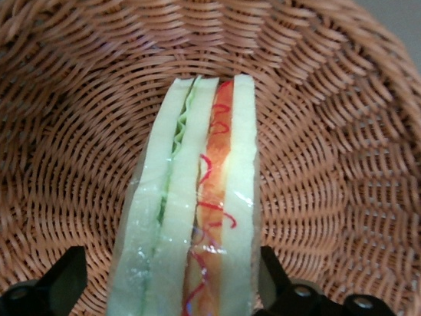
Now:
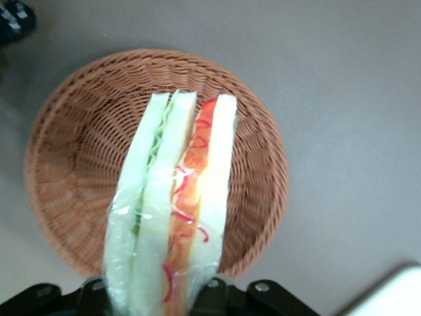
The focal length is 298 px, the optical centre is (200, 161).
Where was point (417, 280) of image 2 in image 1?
out of view
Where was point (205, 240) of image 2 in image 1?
moved
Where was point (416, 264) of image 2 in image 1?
out of view
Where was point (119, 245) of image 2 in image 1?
moved
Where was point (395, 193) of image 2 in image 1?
out of view
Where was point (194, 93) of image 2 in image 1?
moved
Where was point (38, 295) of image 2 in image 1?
on the gripper
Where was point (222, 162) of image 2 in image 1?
moved
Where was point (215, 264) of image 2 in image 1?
moved
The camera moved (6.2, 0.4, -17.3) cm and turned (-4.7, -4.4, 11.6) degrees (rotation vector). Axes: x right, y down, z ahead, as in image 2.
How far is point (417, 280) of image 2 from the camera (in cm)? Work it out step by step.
Same point in image 1: out of view, so can't triangulate
Depth by eye: about 41.7 cm
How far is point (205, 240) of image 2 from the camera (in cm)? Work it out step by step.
Same point in image 1: it moved, so can't triangulate
Depth by eye: about 11.3 cm
